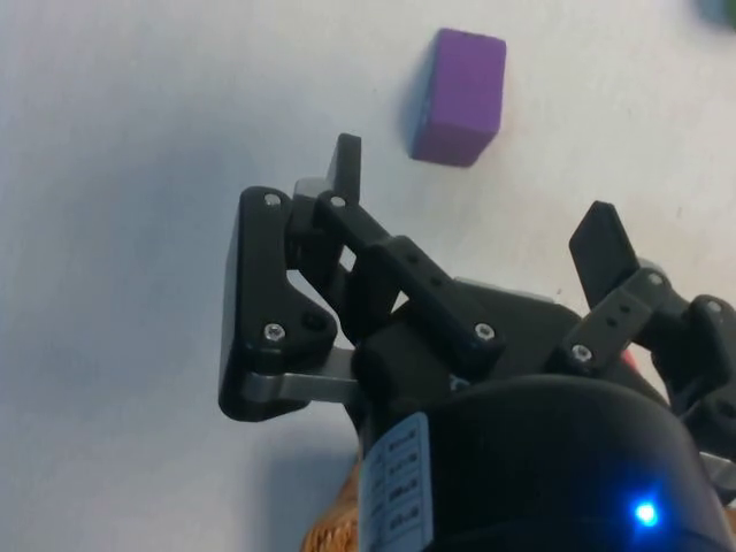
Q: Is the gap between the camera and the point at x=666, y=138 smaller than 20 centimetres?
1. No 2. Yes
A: 1
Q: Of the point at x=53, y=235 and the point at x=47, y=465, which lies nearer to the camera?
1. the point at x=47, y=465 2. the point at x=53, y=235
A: 2
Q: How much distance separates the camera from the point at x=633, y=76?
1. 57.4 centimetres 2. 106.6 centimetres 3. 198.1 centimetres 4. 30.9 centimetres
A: 4
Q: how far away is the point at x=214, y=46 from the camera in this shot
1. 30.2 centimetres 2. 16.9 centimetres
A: 1
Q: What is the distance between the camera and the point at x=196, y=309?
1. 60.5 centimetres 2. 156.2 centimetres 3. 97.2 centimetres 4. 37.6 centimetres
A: 4
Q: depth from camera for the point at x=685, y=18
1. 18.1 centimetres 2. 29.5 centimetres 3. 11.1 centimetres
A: 2
